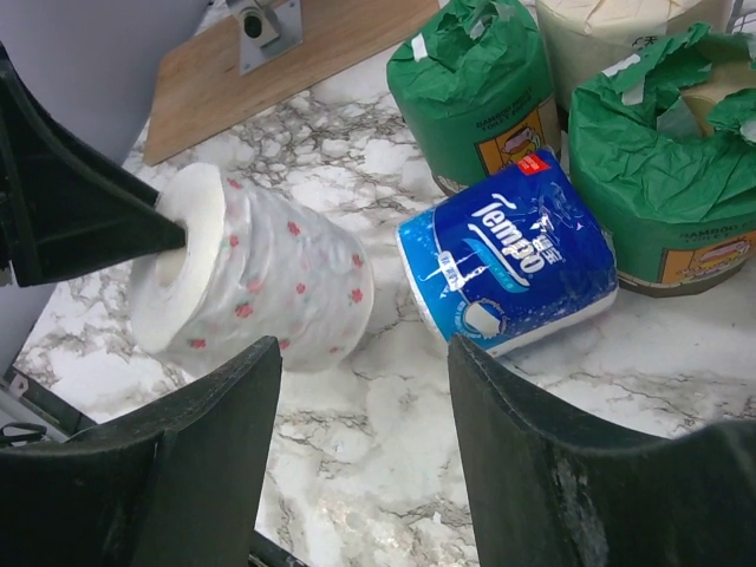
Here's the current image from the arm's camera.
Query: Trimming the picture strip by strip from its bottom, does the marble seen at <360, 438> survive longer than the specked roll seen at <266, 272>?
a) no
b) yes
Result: a
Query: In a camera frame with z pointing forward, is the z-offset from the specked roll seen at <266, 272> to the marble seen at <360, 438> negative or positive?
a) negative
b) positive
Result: b
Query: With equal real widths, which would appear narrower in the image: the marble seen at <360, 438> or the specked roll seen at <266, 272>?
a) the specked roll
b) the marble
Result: b
